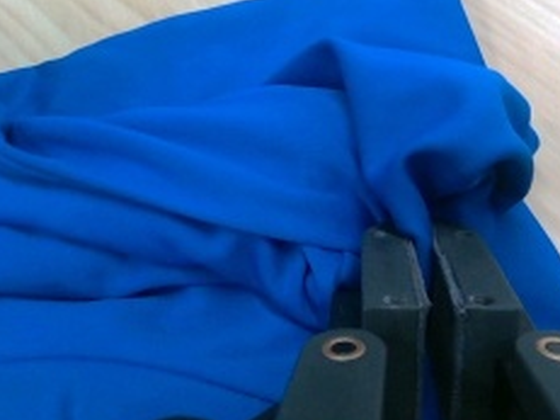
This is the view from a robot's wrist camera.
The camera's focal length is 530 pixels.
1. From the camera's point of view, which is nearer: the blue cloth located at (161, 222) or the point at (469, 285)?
The point at (469, 285).
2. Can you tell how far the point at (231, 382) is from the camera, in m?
Approximately 0.095 m.
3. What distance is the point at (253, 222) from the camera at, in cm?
Approximately 10.9 cm.
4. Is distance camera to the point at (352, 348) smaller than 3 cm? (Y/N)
N.
